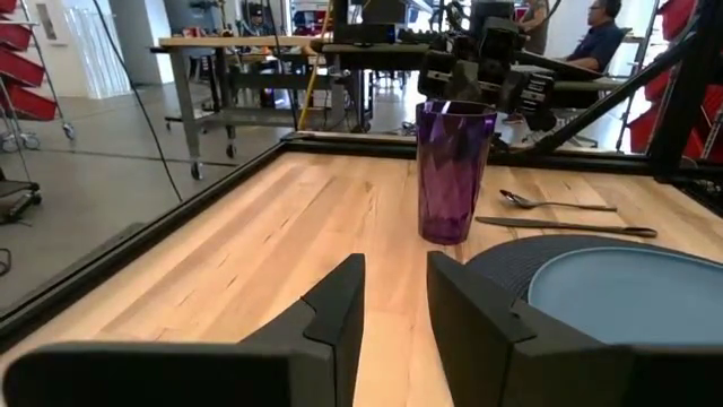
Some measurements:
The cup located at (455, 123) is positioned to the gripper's right.
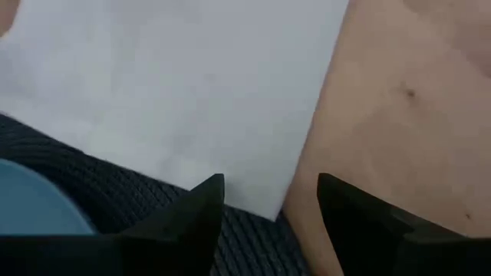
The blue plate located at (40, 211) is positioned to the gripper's left.
